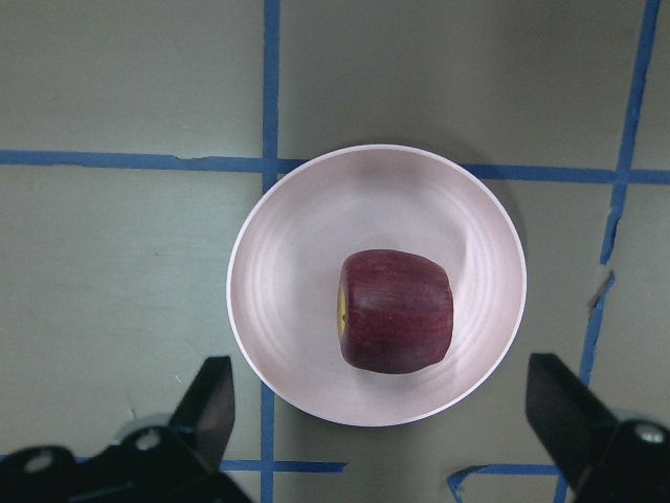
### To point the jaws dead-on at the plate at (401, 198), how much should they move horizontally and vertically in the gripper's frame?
2.3 centimeters right and 3.6 centimeters up

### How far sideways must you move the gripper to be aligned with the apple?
1.4 centimeters right

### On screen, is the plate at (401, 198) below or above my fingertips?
above

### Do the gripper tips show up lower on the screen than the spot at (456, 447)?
no

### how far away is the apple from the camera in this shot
~27.2 centimeters

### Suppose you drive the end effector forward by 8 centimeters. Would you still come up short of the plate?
yes

